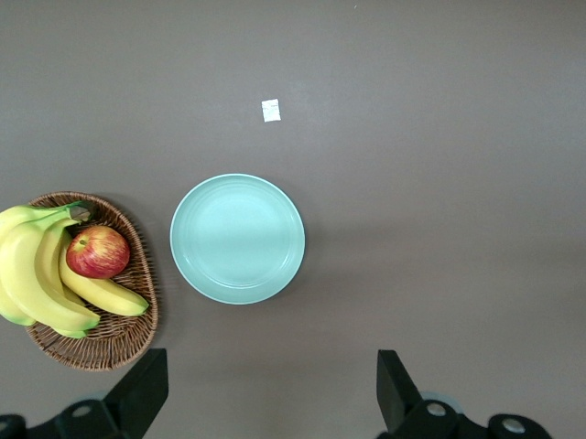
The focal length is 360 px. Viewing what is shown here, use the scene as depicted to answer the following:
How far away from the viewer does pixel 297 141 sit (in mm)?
525

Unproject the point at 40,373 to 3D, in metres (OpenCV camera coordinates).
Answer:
(-0.424, 0.250, 0.585)

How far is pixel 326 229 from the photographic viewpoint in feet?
1.80

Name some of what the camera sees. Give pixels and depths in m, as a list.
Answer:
- red-yellow apple (96, 251): 0.471 m
- pale mint-green plate (237, 239): 0.546 m
- small paper scrap (270, 110): 0.517 m
- brown wicker basket (119, 344): 0.555 m

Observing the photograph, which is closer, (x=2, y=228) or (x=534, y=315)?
(x=2, y=228)

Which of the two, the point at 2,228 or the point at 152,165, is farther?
the point at 152,165

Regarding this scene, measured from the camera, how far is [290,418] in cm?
60.3

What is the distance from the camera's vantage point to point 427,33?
50.1 cm

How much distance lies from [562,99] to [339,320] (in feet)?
1.55

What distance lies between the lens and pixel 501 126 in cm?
52.5

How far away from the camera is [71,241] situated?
1.640ft

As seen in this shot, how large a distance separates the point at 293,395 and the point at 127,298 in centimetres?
31.2

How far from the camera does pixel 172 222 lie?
519 millimetres

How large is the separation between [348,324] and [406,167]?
10.39 inches

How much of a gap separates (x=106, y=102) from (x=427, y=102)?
46.8cm

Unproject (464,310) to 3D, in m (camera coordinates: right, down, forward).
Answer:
(0.274, 0.142, 0.573)

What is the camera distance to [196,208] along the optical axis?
20.98 inches

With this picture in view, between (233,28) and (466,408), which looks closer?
(233,28)
